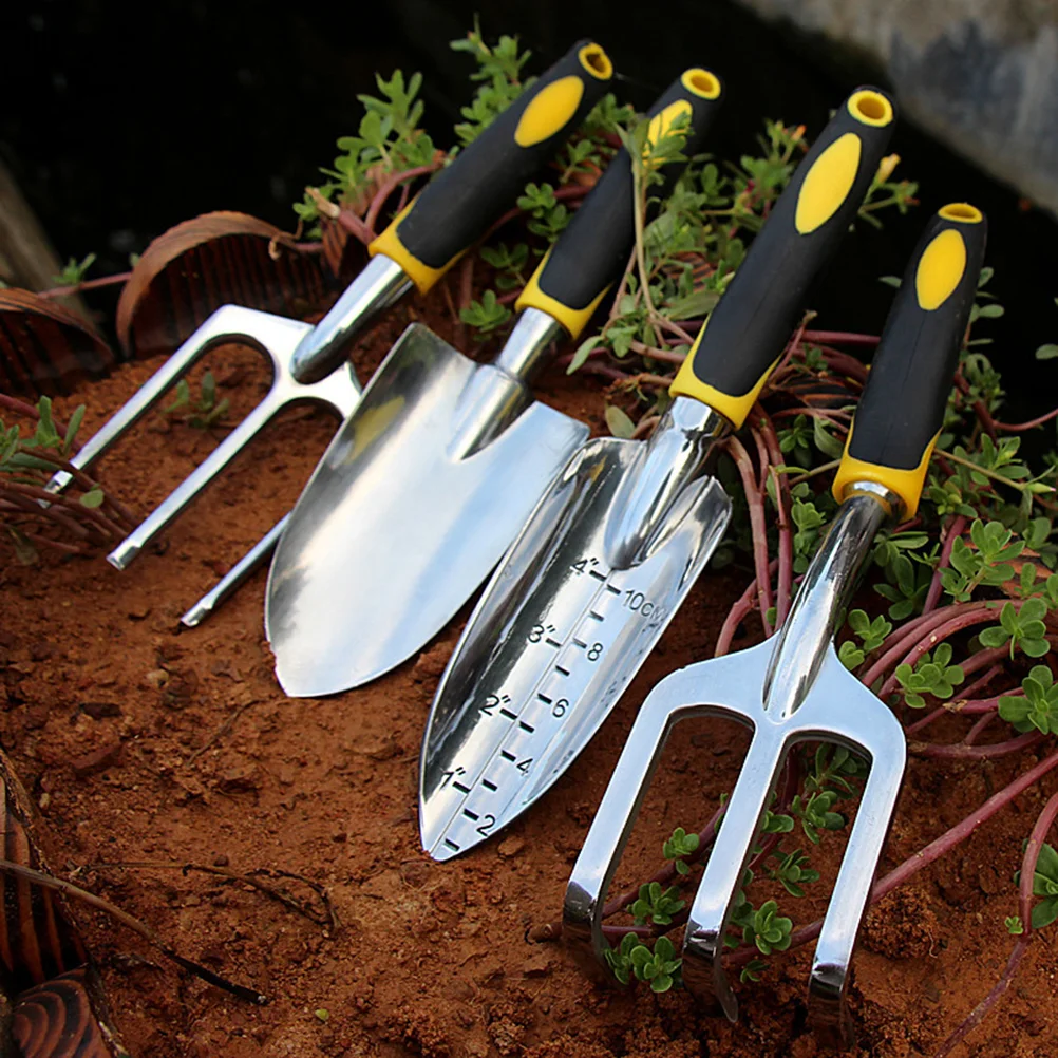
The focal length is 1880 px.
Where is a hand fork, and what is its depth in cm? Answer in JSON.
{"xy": [805, 654], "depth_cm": 55.4}
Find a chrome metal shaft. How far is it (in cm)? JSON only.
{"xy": [819, 604], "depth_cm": 56.5}
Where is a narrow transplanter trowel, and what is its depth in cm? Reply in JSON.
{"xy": [625, 527], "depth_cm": 62.4}
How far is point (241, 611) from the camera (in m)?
0.650
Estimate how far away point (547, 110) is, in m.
0.699
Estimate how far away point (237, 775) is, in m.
0.598
